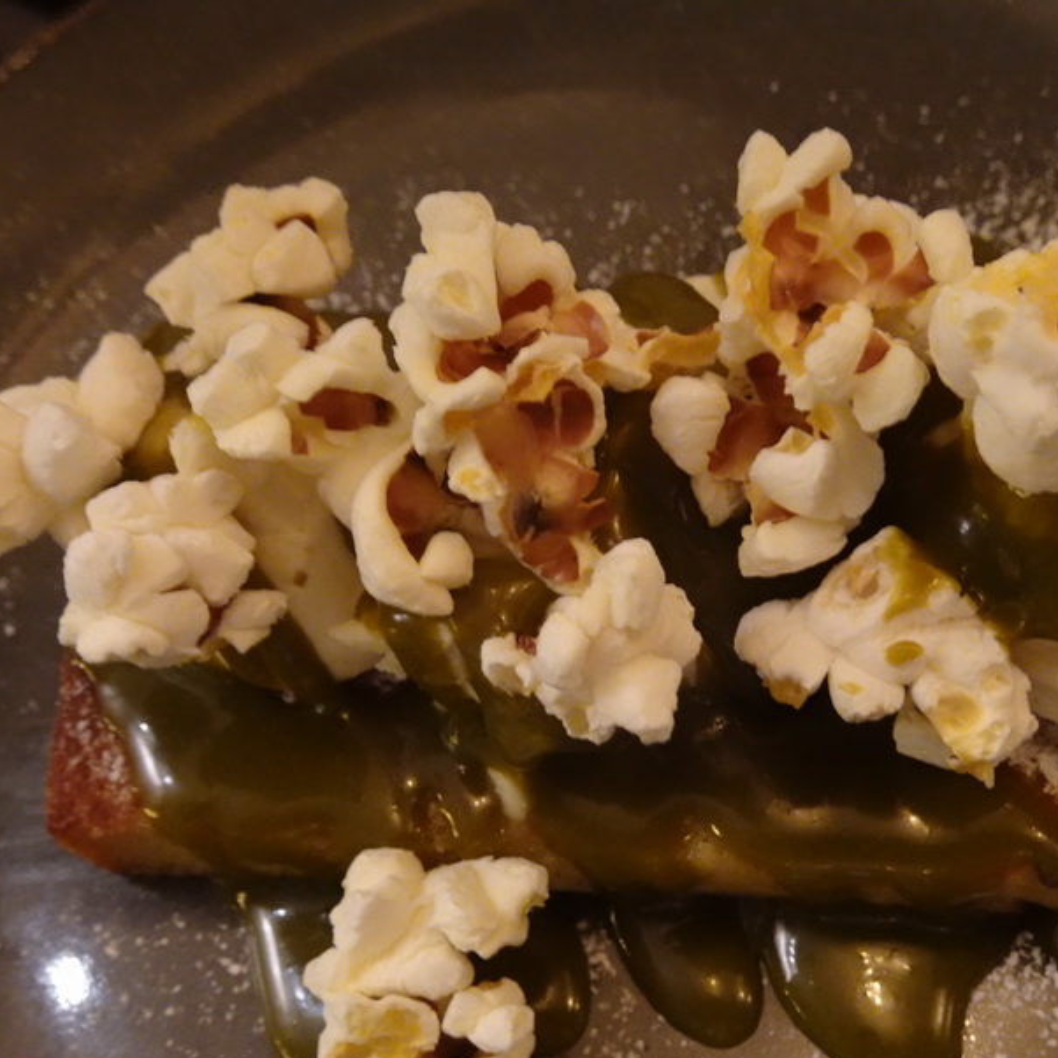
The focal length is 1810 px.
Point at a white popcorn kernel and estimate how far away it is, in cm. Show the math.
Pixel: (507, 362)
Edges: (463, 194), (559, 582)
Span in the image = sqrt((559 - 463)^2 + (582 - 194)^2) = 400 px
Actual span ≈ 3.5 cm
Depth = focal length * actual span / span in the image = 1810 * 3.5 / 400 = 15.8 cm
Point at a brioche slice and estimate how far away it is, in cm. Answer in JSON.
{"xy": [1037, 774], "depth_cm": 17.6}
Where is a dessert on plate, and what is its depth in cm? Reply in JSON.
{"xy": [707, 617], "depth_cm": 17.2}
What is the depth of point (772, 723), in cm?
18.1
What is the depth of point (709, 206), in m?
0.227
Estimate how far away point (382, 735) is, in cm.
18.7
